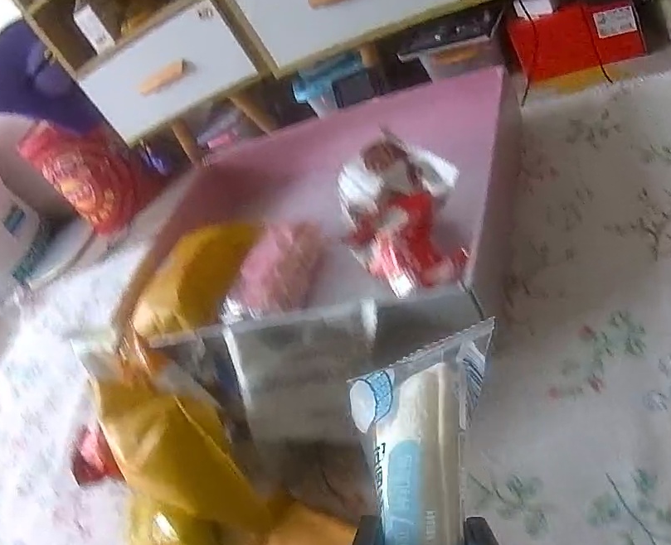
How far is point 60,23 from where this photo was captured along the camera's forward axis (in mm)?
1146

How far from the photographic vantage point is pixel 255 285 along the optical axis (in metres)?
0.353

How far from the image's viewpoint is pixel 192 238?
0.411 metres

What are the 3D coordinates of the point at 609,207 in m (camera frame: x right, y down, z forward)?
(0.142, -0.038, 0.302)

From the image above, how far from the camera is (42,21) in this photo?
1.116 m

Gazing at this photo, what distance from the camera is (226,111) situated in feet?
4.232

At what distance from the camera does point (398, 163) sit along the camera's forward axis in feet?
1.068

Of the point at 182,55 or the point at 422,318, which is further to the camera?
the point at 182,55

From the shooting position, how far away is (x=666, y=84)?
35.5 centimetres

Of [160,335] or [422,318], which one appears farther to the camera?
[160,335]

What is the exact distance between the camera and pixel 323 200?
43.8cm

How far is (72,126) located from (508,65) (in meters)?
0.953

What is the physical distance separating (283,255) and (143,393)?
0.116m

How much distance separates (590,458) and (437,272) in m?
0.112

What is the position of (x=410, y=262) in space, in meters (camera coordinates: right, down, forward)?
(0.036, -0.005, 0.293)

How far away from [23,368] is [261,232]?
1.033 ft

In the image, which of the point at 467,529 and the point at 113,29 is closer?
the point at 467,529

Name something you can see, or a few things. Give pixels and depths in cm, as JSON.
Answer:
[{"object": "red-and-white crumpled packet", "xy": [401, 213], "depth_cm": 31.5}, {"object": "pink box", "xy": [505, 188], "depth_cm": 31.5}, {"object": "pink speckled packet", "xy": [281, 262], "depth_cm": 36.1}]
